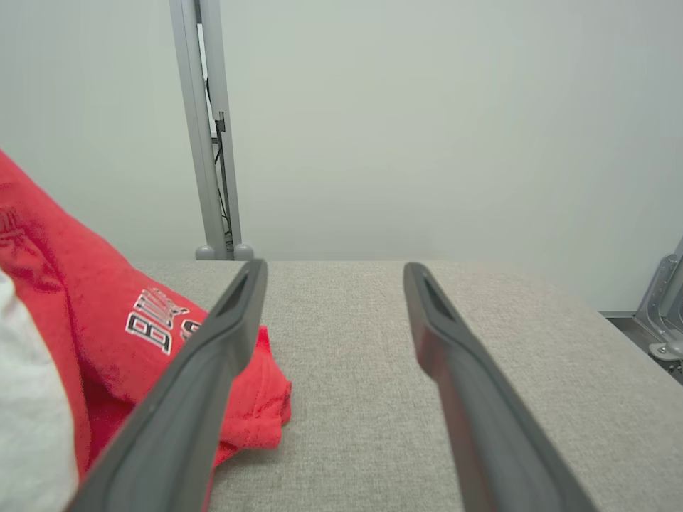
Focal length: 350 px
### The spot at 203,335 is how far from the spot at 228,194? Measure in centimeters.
My estimate is 63.0 cm.

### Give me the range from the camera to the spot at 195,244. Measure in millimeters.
The camera is 699 mm from the spot at 195,244.

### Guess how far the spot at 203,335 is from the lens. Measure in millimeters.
Depth: 79 mm.

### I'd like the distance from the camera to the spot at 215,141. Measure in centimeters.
I'd say 62.6 cm.

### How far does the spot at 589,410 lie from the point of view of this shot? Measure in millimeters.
Roughly 235 mm.

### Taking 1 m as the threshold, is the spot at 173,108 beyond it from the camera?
nope

